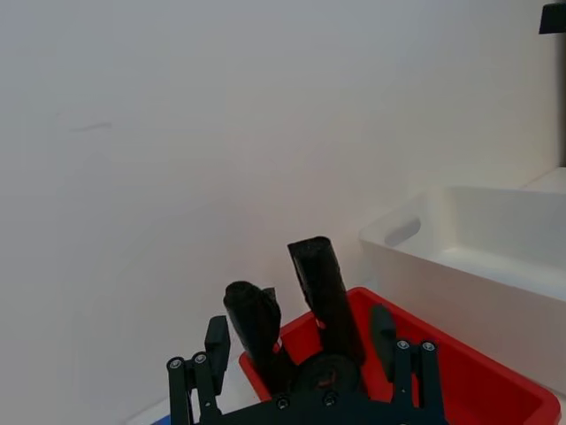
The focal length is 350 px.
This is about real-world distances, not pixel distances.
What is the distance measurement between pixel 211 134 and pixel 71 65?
0.534ft

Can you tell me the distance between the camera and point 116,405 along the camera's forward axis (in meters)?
0.430

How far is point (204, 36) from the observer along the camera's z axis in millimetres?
416

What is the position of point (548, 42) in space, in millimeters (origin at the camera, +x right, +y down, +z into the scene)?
(525, -327, 687)

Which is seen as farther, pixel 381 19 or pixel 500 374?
pixel 381 19

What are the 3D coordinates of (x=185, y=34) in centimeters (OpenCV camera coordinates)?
(-11.7, -20.3, 40.6)

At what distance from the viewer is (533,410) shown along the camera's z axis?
26.1 cm

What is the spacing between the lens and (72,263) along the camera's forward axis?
388 mm

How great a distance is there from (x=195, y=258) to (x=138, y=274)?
2.78 inches

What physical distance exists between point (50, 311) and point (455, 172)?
648 mm

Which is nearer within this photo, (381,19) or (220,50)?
(220,50)

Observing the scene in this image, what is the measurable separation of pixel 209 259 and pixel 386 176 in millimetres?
309

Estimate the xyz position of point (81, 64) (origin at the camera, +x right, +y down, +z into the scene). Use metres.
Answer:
(-0.216, -0.153, 0.367)

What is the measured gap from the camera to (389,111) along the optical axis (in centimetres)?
54.7

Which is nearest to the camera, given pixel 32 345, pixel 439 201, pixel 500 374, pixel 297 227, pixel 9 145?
pixel 500 374

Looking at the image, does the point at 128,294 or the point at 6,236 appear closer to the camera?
the point at 6,236

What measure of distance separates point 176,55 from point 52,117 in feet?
0.492

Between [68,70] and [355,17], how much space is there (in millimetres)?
379

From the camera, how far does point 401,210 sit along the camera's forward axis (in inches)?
21.25

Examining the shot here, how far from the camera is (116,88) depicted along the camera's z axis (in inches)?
15.11

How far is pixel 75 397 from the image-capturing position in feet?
1.339

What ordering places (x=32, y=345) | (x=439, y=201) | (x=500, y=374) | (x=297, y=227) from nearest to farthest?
(x=500, y=374), (x=32, y=345), (x=297, y=227), (x=439, y=201)

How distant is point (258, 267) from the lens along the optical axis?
0.488 m
